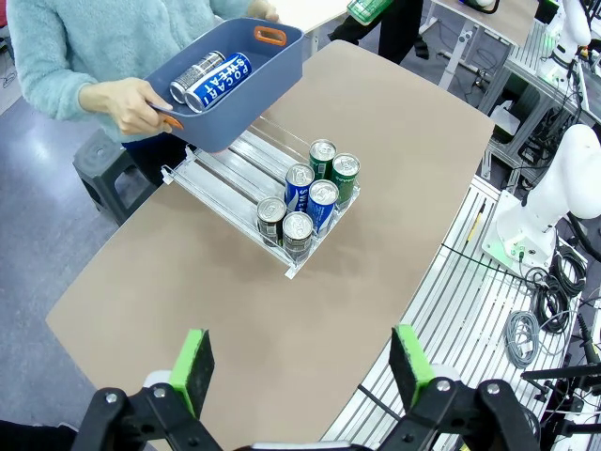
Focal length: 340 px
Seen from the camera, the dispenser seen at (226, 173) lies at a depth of 75 centimeters.
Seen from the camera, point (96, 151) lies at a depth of 134 centimeters.
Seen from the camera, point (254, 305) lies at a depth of 63 centimeters.
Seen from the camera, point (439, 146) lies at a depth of 83 centimeters.
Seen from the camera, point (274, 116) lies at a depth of 84 centimeters.
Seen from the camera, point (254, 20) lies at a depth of 60 centimeters.
